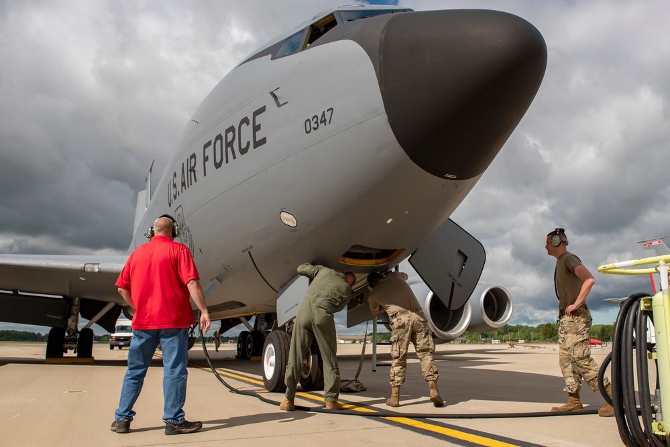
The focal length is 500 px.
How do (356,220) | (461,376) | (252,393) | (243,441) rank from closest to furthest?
(243,441), (356,220), (252,393), (461,376)

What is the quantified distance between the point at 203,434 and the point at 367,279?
264 centimetres

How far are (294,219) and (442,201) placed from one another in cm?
147

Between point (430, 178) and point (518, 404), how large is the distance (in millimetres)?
2453

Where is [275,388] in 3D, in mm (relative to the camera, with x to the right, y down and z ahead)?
(-679, 1876, 5707)

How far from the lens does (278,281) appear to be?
19.2 ft

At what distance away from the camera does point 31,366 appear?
1065 centimetres

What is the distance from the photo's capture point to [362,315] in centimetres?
719

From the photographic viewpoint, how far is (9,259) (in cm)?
1028

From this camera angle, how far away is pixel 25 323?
12.6 metres

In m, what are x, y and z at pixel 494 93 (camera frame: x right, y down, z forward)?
(1.25, -1.02, 3.92)

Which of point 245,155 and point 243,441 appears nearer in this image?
point 243,441

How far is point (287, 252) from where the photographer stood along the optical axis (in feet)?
17.6

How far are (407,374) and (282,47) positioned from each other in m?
6.12

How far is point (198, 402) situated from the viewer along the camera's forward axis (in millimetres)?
5250

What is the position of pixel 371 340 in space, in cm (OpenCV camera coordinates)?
(48, 152, 651)

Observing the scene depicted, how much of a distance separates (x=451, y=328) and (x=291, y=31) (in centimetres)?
553

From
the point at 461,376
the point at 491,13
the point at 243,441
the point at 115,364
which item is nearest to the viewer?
the point at 243,441

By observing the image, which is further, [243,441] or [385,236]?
[385,236]

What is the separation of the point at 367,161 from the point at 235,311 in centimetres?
555

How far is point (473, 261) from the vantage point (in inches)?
265

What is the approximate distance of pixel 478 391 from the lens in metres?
6.27

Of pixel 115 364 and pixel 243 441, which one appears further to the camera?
pixel 115 364
